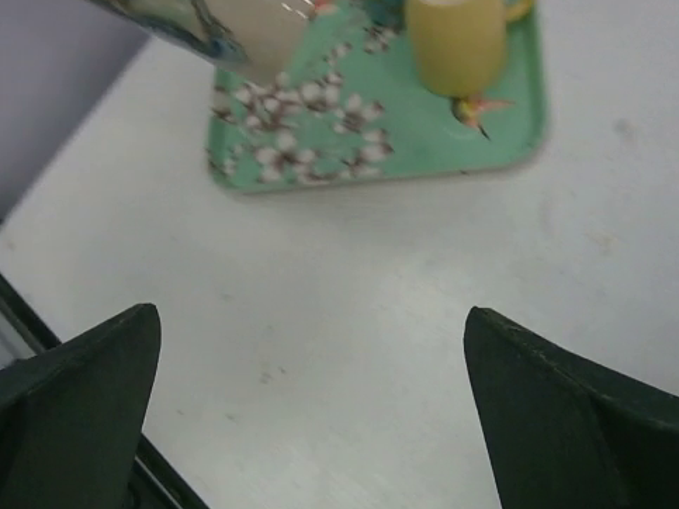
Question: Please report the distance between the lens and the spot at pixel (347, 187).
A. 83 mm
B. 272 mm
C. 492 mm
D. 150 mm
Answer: C

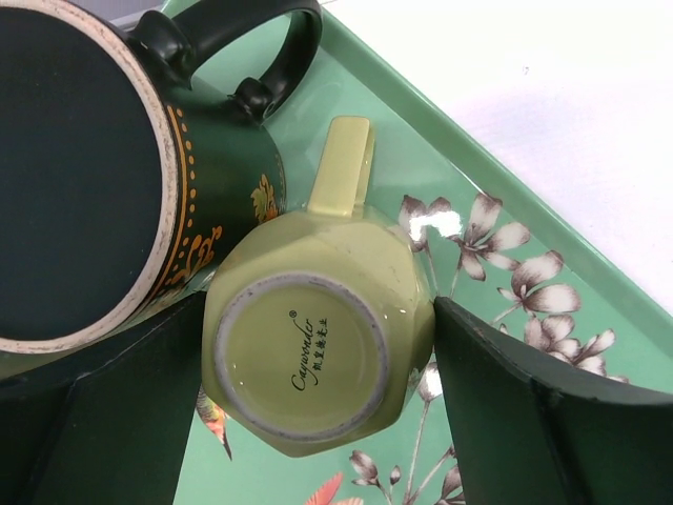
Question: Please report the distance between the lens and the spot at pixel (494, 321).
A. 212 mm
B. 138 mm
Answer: A

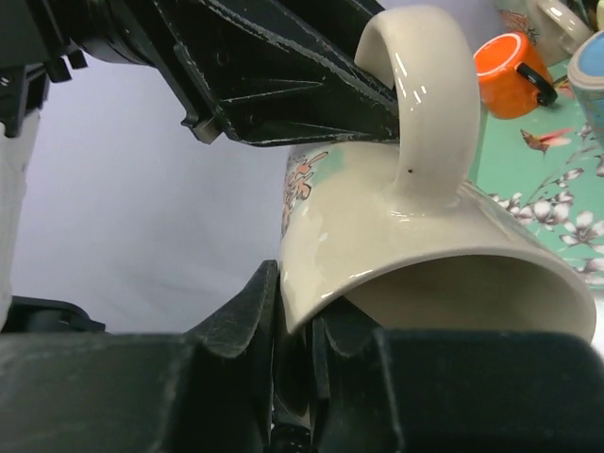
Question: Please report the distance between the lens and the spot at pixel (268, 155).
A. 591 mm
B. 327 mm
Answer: A

